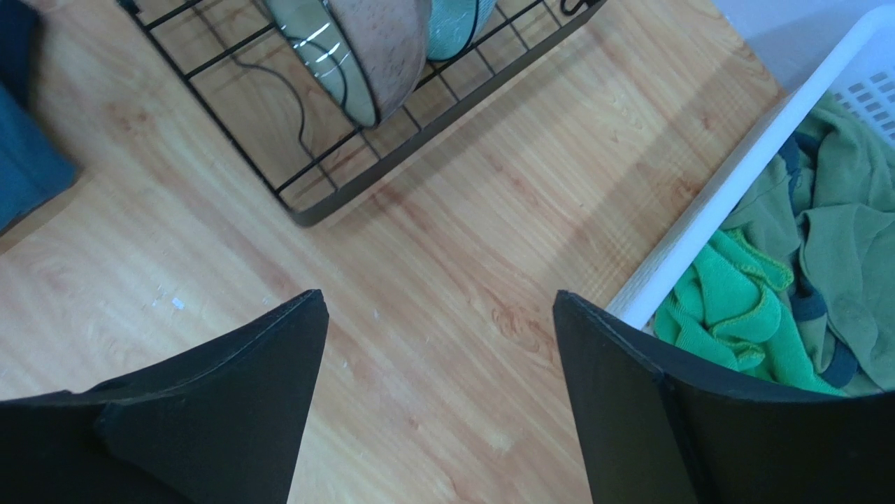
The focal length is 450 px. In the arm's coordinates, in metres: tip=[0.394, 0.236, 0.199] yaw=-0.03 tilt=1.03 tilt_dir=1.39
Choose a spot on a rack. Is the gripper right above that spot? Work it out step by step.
Rack: pixel (343, 197)
Going straight down, the gripper lands at: (384, 307)
Gap right in the picture ≈ -0.030 m
Gap up in the picture ≈ 0.062 m
Picture right, in the arm's axes = (cos(yaw), sin(yaw)) = (cos(-0.03), sin(-0.03)) = (1.000, -0.030)
Picture up, in the arm's axes = (-sin(yaw), cos(yaw)) = (0.030, 1.000)
Move = gap right · picture right + gap up · picture up = -0.030 · (1.000, -0.030) + 0.062 · (0.030, 1.000) = (-0.028, 0.063) m
New position = tip + move = (0.394, 0.236) + (-0.028, 0.063) = (0.366, 0.299) m
Length of the move = √((-0.028)² + 0.063²) = 0.069 m
Lined up (within 0.02 m)? 0.069 ≥ 0.02, so no
